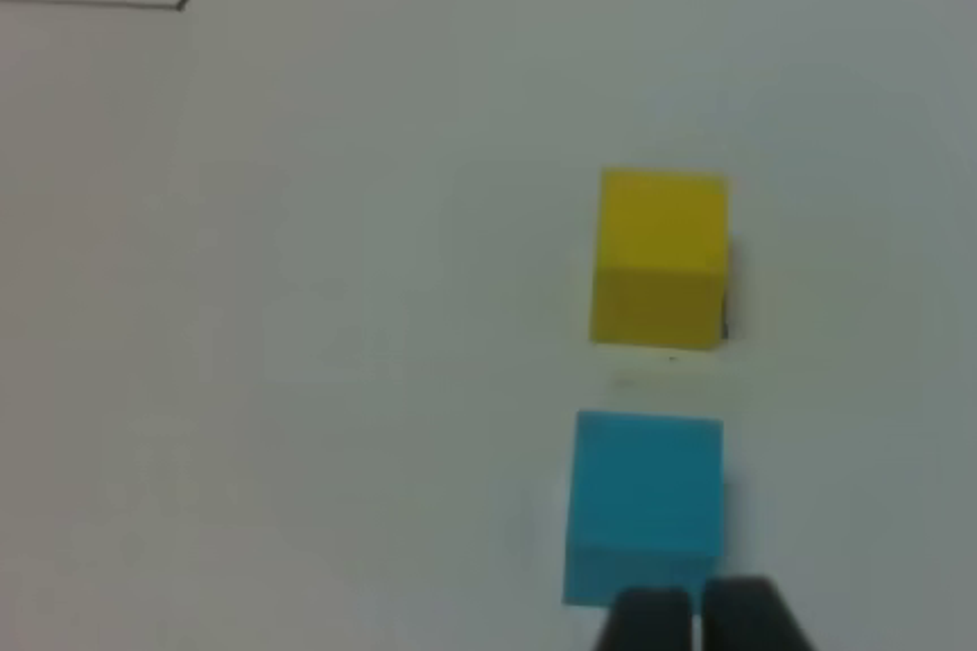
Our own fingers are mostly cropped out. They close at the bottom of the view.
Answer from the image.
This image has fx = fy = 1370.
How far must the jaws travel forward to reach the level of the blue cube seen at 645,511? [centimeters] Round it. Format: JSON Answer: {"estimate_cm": 21}
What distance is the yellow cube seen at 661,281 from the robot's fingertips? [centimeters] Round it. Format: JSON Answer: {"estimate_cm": 29}
